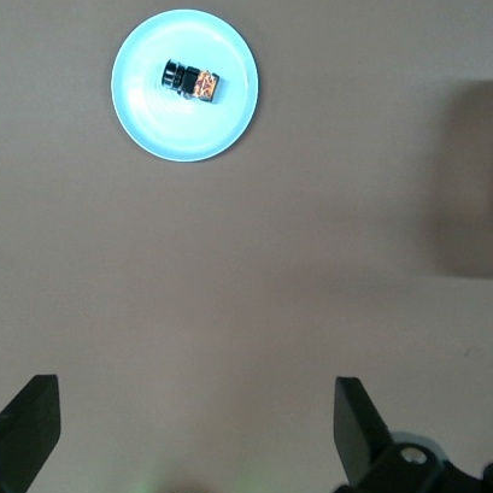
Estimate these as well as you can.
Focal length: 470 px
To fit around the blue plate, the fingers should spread 18.6 cm.
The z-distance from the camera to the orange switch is 57.1 cm.
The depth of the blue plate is 60.7 cm.
